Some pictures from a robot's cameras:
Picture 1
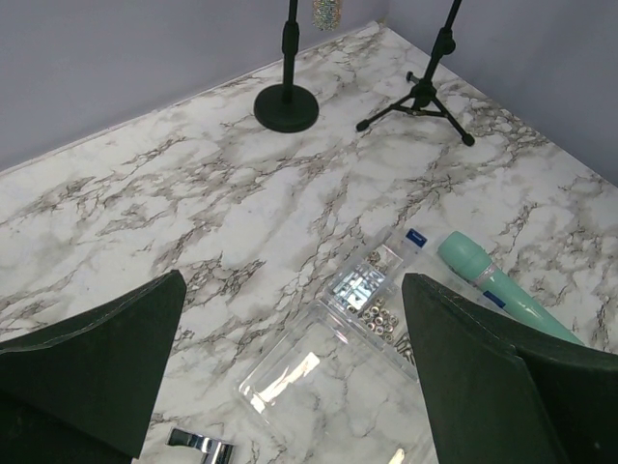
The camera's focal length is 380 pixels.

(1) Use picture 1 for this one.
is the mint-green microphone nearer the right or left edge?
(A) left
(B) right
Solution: (B)
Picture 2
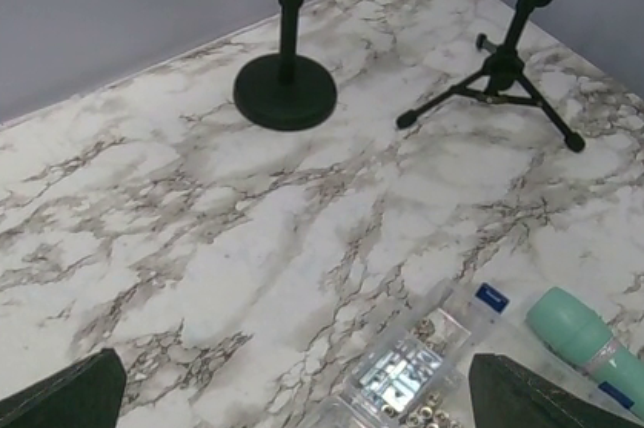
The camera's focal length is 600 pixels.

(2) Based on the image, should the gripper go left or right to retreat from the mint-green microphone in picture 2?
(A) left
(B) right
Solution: (A)
